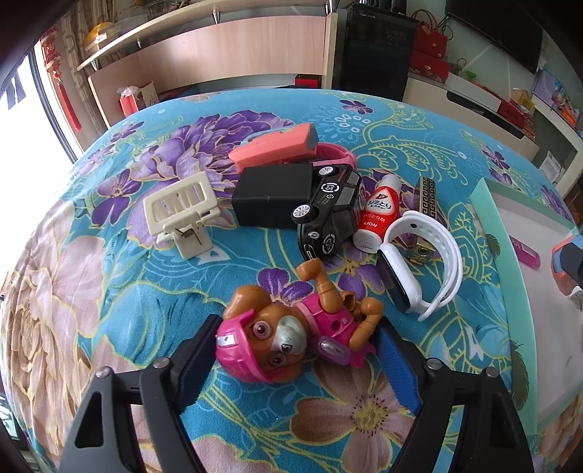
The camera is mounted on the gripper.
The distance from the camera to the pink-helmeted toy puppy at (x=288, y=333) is 8.4 cm.
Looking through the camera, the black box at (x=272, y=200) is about 13.0 cm away.
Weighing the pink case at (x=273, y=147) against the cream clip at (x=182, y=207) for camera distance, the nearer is the cream clip.
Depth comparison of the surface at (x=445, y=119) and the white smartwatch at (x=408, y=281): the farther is the surface at (x=445, y=119).
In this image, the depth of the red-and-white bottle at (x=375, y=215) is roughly 13.7 cm.
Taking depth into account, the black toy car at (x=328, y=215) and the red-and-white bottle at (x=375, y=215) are 4.0 cm apart.
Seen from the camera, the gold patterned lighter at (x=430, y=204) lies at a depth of 14.6 cm.
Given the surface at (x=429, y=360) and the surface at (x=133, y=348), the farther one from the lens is the surface at (x=133, y=348).
